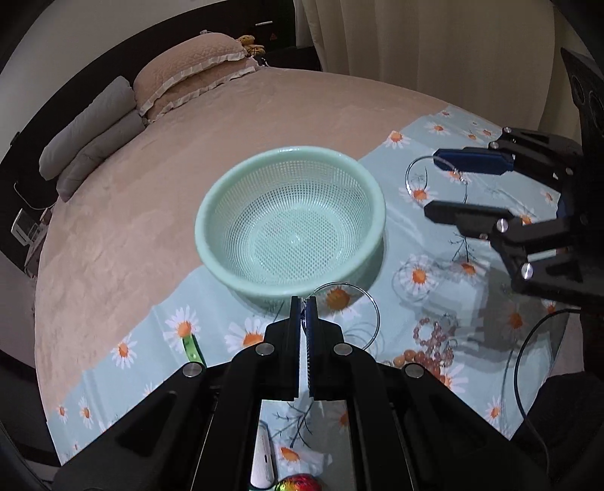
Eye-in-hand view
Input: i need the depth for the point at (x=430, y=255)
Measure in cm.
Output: ~26.5 centimetres.
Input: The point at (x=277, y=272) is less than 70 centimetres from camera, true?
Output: Yep.
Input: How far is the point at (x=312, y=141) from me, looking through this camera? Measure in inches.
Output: ~17.3 inches.
